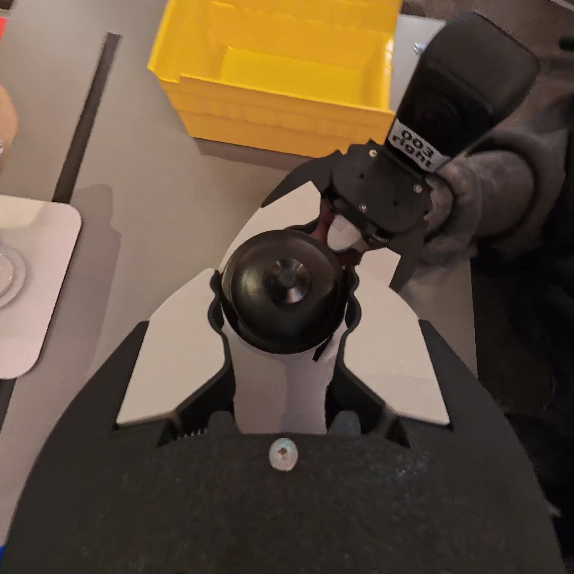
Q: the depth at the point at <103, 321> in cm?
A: 31 cm.
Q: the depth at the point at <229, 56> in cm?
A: 40 cm.
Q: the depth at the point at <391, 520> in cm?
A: 4 cm.
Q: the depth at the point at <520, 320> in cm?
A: 36 cm.
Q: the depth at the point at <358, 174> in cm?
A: 17 cm.
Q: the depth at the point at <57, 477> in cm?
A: 5 cm.
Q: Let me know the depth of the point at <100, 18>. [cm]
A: 40 cm.
